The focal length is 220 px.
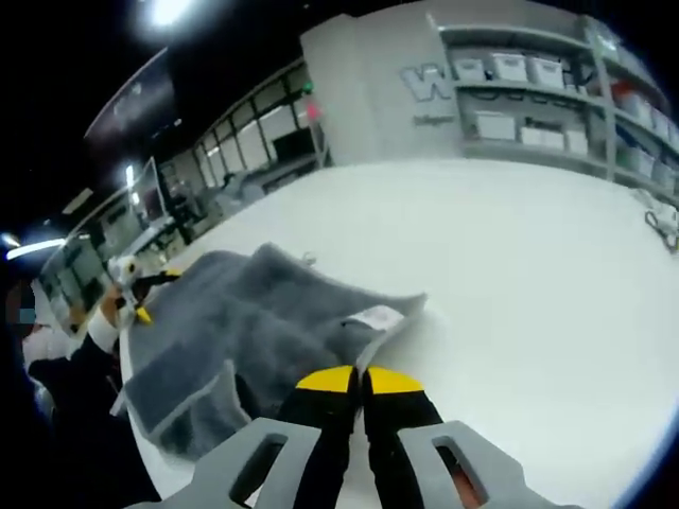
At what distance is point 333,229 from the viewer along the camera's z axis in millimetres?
486

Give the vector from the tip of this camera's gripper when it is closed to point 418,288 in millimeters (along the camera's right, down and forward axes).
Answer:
(71, -23, 146)

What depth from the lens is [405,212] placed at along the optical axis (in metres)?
0.474

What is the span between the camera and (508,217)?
365 millimetres

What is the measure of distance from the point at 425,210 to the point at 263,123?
14.643 ft

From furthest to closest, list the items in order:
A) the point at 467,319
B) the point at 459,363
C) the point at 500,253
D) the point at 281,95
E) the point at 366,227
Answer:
the point at 281,95, the point at 366,227, the point at 500,253, the point at 467,319, the point at 459,363

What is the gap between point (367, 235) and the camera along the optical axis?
0.424 meters

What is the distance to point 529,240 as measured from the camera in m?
0.292

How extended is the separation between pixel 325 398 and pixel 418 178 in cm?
72.0

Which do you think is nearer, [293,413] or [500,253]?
[293,413]

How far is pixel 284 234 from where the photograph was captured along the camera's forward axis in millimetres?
530

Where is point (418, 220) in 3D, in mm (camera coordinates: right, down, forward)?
(131, -88, 432)

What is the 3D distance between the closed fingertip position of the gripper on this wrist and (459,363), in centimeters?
10.9

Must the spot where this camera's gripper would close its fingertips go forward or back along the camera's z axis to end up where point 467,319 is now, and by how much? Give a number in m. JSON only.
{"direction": "forward", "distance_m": 0.088}

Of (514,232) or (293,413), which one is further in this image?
(514,232)

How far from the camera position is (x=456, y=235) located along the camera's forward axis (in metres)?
0.354

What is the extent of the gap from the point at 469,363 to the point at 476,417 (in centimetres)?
5.6

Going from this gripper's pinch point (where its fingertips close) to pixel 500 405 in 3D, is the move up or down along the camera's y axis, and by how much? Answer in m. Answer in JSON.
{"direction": "down", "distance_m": 0.064}

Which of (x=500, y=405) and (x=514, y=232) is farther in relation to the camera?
(x=514, y=232)

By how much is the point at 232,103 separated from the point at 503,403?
18.337ft

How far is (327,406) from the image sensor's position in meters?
0.073

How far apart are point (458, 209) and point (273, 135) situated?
4333mm

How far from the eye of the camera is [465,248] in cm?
32.0

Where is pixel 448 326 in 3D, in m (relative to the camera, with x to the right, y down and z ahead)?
(0.101, 0.066, 0.216)

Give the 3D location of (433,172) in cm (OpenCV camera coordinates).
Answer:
(28.5, -32.5, 71.4)

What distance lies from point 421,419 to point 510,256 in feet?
1.012

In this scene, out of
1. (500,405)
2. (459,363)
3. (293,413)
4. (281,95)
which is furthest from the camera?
(281,95)
